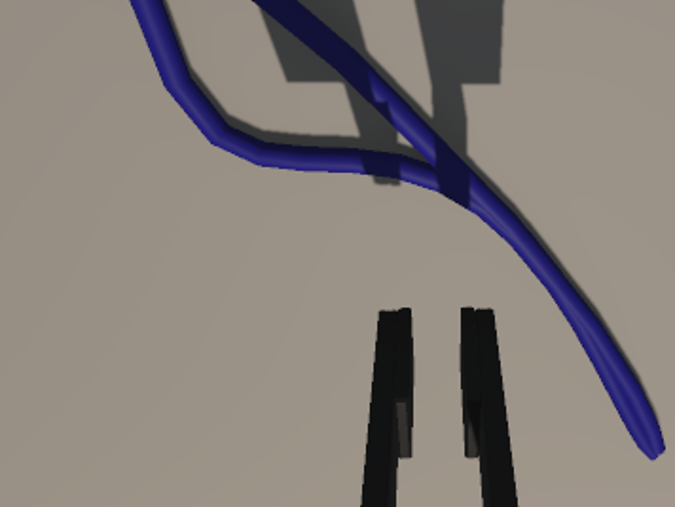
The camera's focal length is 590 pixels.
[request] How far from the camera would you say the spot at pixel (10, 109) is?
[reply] 14.6 cm
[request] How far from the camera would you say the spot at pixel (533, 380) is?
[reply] 17.8 cm
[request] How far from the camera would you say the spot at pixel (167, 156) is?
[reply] 14.8 cm
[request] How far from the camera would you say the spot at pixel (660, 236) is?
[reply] 13.9 cm
